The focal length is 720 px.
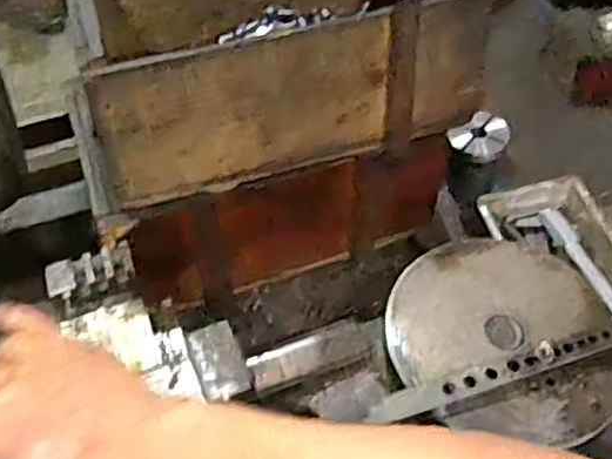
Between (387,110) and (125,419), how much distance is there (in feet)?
1.33

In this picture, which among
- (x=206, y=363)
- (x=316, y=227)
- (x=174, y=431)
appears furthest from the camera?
(x=316, y=227)

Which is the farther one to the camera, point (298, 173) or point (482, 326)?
point (298, 173)

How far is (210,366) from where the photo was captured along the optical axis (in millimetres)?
588

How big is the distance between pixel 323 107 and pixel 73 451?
0.38 m

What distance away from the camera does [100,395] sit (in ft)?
1.12

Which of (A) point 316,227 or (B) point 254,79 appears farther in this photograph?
(A) point 316,227

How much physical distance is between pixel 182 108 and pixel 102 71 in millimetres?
72

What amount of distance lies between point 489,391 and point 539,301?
0.10m

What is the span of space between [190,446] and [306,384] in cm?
29.9

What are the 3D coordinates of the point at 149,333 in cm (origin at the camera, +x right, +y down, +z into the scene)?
(-12.3, 8.0, 59.0)

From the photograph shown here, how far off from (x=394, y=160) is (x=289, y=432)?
16.86 inches

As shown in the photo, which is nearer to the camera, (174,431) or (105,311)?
(174,431)

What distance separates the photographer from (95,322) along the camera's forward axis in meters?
0.60

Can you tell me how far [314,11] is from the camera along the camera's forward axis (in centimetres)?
81.6

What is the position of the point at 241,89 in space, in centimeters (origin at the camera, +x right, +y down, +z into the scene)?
(-5.4, -11.8, 59.6)

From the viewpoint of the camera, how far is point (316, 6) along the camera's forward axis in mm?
814

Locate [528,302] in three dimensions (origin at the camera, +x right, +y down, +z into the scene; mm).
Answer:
(186, 59, 616)

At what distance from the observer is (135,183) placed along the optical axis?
0.62m

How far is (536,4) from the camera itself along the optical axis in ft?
8.52

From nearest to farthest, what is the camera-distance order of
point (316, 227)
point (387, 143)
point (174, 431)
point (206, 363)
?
point (174, 431) → point (206, 363) → point (387, 143) → point (316, 227)

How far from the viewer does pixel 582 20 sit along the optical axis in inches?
95.60

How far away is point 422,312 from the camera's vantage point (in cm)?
61.0
